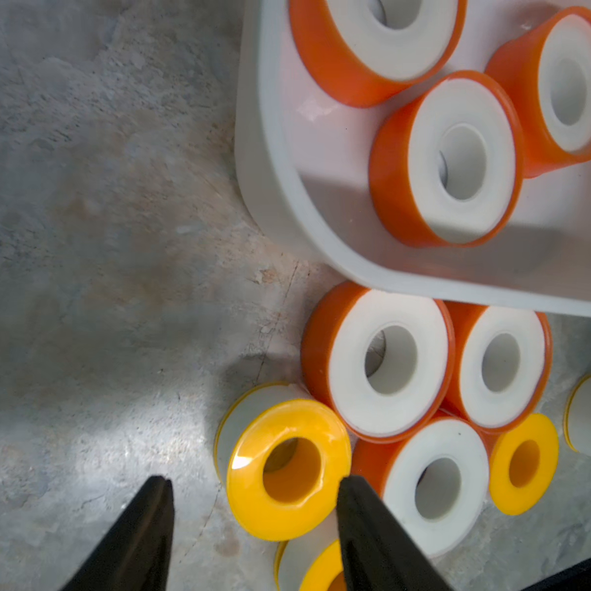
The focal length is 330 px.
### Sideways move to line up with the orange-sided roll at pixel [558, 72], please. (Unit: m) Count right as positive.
0.157

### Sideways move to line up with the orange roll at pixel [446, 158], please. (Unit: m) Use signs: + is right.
0.096

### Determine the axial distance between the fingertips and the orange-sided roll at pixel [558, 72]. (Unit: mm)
140

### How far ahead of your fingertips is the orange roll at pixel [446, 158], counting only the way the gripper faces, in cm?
11.5

